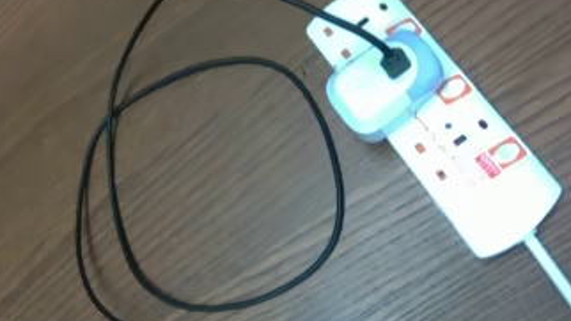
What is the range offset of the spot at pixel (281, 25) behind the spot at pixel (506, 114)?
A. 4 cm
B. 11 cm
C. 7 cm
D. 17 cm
C
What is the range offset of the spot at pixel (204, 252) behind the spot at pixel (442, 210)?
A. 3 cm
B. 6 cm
B
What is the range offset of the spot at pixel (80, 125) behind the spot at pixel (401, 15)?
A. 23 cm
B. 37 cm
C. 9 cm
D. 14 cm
C
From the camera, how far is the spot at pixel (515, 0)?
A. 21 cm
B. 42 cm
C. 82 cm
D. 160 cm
B
